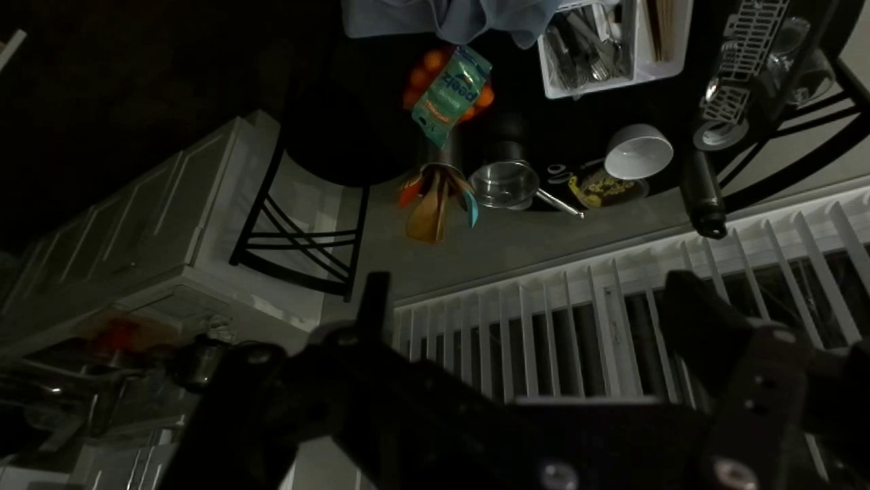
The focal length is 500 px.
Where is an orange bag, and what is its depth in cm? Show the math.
Location: (448, 95)
Edges: (423, 57), (472, 116)
Size in the image = √((472 − 423)² + (116 − 57)²) = 77 px
Actual size ≈ 18.1 cm
Depth = focal length × actual size / size in the image = 500 × 18.1 / 77 = 117.5 cm
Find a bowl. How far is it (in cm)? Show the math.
Location: (638, 151)
Edges: (606, 151), (673, 151)
Size in the image = 673 − 606 = 67 px
Actual size ≈ 17.3 cm
Depth = focal length × actual size / size in the image = 500 × 17.3 / 67 = 129.1 cm
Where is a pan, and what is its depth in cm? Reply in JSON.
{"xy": [504, 183], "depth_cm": 148.1}
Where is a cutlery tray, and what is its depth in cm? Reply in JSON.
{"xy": [635, 64], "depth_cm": 106.0}
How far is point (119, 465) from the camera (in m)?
2.13
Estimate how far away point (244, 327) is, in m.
2.11
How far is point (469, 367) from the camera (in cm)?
178.0
